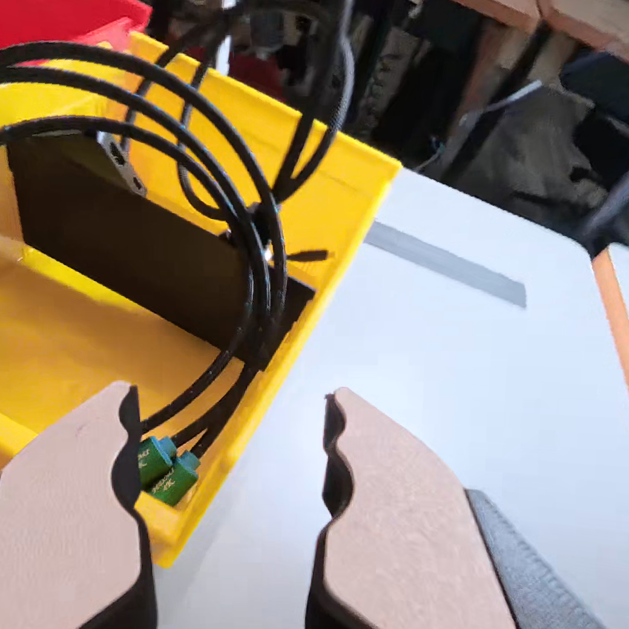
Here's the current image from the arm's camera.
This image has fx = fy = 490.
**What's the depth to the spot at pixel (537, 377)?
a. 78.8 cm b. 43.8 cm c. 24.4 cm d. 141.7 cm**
b

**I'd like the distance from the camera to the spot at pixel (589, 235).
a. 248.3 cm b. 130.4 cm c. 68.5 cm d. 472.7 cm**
c

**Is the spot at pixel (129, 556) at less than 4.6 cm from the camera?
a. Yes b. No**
b

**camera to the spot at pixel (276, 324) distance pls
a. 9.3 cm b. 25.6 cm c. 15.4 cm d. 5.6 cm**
b

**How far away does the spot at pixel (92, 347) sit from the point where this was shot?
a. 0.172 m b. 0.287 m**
b

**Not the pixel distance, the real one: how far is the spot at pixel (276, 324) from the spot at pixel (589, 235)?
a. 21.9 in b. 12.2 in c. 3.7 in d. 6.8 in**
a

